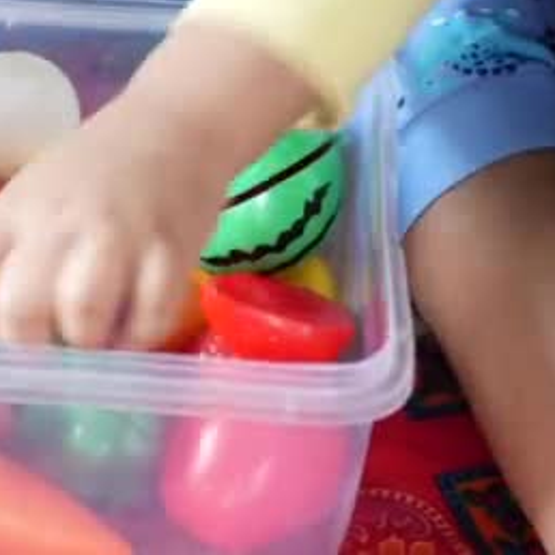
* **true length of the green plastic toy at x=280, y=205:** 6cm
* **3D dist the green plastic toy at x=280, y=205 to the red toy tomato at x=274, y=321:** 7cm
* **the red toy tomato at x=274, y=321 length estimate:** 5cm
